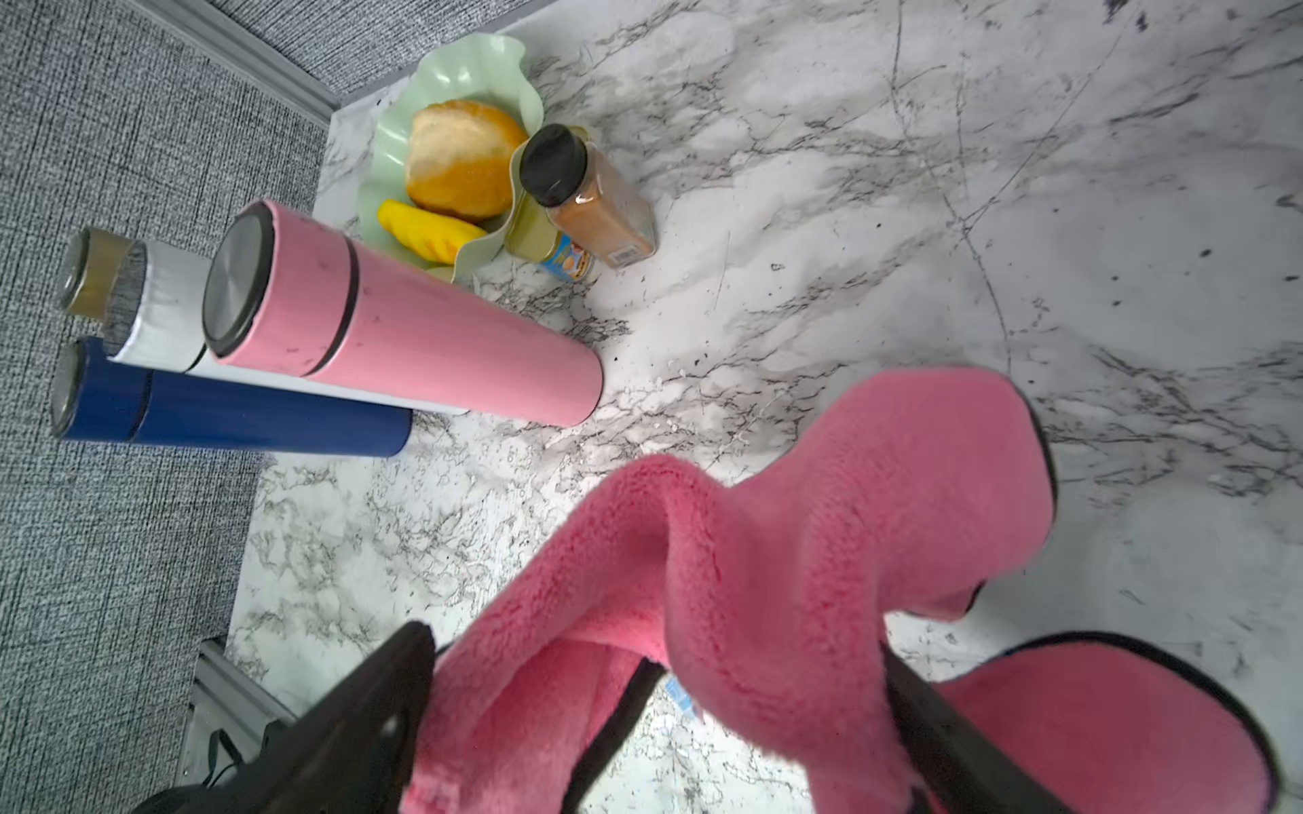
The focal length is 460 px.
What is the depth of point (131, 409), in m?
0.290
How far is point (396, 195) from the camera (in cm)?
45.6
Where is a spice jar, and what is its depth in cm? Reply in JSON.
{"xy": [594, 205], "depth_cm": 28.4}
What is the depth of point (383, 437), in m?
0.439
